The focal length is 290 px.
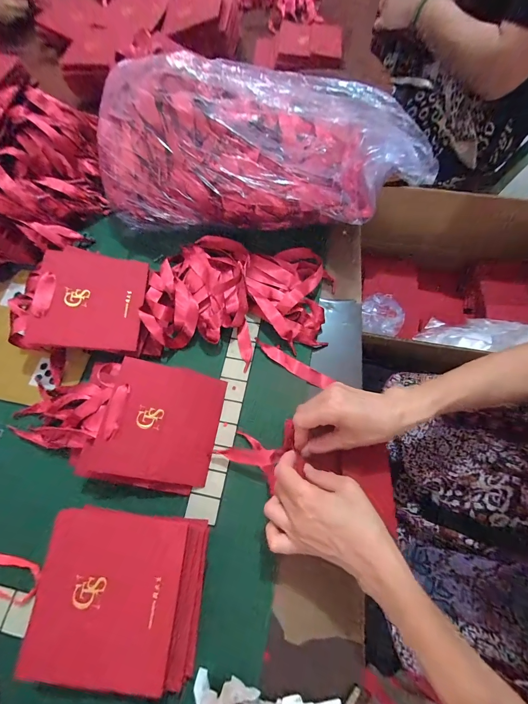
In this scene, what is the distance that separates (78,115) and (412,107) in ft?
2.351

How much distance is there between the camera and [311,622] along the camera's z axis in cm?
32.6

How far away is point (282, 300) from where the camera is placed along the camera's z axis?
0.441 meters

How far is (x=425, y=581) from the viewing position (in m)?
0.386

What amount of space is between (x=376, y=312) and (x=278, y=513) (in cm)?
51.3

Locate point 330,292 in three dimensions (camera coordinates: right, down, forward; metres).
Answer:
(0.107, -0.095, 0.465)

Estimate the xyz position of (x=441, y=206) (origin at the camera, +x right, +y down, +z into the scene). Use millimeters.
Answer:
(401, -327, 655)

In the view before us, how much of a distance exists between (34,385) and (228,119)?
45.2cm

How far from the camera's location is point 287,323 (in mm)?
426

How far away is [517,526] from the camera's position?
13.02 inches

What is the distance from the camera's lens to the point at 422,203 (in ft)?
2.128

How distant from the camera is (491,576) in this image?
1.091 feet

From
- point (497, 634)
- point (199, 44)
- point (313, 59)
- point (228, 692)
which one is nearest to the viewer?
point (228, 692)

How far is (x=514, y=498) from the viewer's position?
0.344 metres

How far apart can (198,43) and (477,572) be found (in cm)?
113.7

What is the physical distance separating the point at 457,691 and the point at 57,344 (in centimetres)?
52.6

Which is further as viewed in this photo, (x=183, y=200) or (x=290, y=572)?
(x=183, y=200)

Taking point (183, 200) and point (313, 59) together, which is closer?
point (183, 200)

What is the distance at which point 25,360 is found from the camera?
44.3 cm

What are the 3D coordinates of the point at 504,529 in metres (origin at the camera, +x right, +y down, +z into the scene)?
(0.281, 0.207, 0.340)

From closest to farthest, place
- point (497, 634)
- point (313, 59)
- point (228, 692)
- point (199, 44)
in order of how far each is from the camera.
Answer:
point (228, 692) < point (497, 634) < point (313, 59) < point (199, 44)

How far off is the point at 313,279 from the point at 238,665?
1.538 feet

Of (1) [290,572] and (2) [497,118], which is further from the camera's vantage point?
(2) [497,118]
